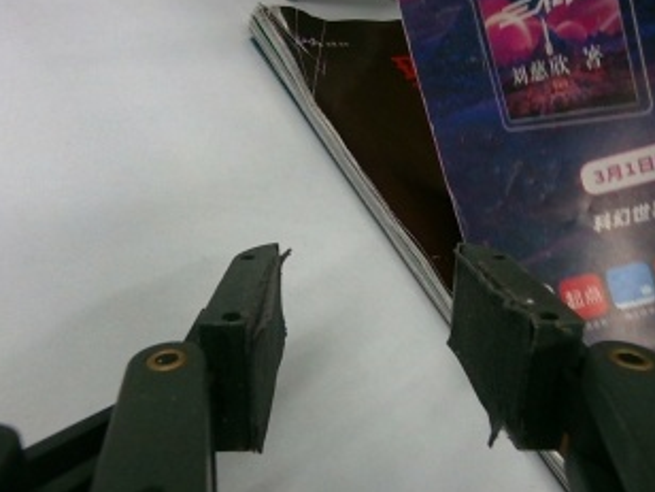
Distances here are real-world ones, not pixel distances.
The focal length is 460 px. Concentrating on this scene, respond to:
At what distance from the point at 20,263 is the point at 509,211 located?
14.7cm

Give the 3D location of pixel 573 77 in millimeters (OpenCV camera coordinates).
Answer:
(76, -52, 142)

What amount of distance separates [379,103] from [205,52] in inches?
3.12

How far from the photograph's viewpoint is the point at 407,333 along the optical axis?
149 mm

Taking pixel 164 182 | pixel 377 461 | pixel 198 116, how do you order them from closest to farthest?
1. pixel 377 461
2. pixel 164 182
3. pixel 198 116

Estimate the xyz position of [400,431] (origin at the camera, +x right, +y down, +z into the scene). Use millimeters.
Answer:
(21, 52, 130)

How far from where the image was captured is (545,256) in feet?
0.490

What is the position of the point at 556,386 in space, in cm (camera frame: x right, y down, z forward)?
(3.6, 2.2, 7.1)

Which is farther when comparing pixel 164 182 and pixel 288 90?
pixel 288 90

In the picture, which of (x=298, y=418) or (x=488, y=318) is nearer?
(x=488, y=318)

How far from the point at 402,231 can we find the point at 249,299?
9.6cm

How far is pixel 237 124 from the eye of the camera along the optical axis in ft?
0.592

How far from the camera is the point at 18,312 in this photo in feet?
0.387

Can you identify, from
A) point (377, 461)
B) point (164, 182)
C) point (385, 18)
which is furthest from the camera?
point (385, 18)

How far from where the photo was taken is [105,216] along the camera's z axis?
0.141 metres

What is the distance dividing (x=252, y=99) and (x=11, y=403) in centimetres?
13.6

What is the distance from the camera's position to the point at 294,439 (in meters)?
0.120

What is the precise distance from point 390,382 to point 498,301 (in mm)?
66

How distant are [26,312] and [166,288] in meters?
0.035

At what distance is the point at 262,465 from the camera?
4.51 inches

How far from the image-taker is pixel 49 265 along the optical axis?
5.03 inches

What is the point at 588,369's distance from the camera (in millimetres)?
67
